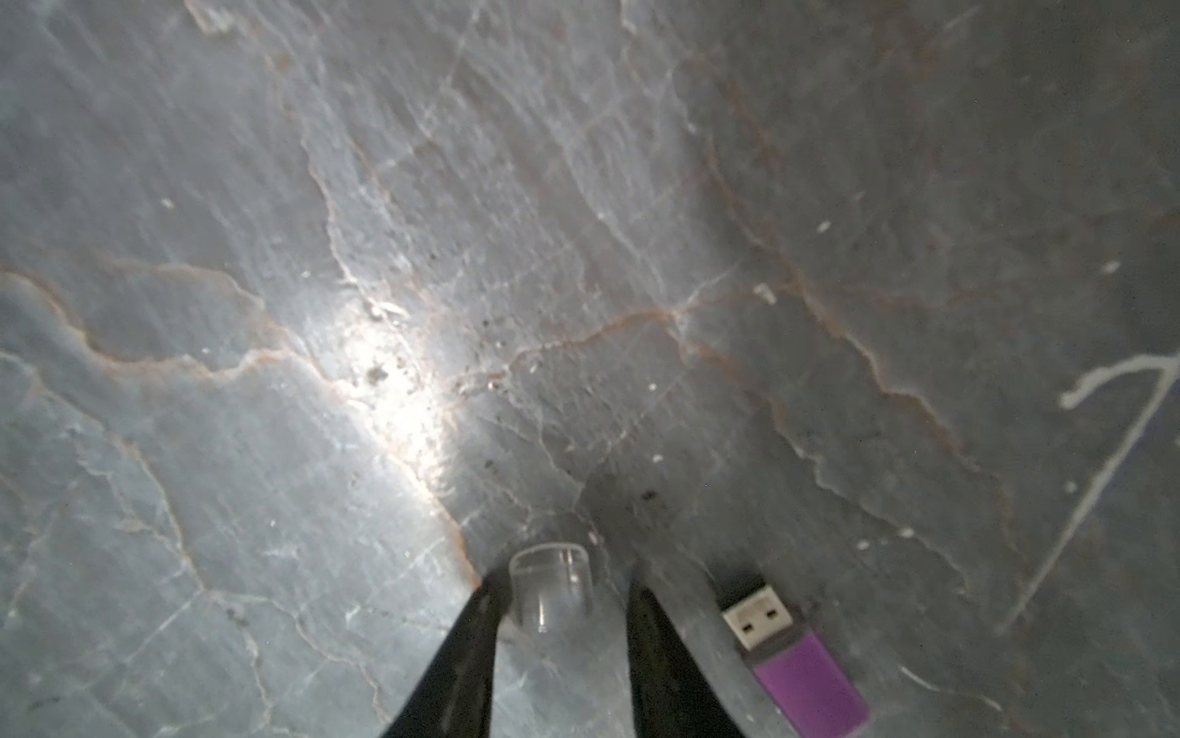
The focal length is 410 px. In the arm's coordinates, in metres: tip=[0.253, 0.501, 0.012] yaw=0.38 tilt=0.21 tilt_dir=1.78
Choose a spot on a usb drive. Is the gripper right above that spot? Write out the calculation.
Usb drive: pixel (817, 698)
Going straight down, the gripper lands at: (571, 605)
Offset right in the image ~ 0.057 m
Offset up in the image ~ -0.017 m
Image right, in the arm's axes = (cos(yaw), sin(yaw)) = (cos(0.38), sin(0.38)) = (0.929, 0.371)
Image up, in the arm's axes = (-sin(yaw), cos(yaw)) = (-0.371, 0.929)
Move = offset right * image right + offset up * image up = 0.057 * (0.929, 0.371) + (-0.017) * (-0.371, 0.929) = (0.059, 0.005) m
Goal = tip + move = (0.253, 0.501) + (0.059, 0.005) = (0.312, 0.506) m
Distance to move = sqrt(0.059**2 + 0.005**2) = 0.059 m
Lined up (within 0.02 m)? 0.059 >= 0.02, so no
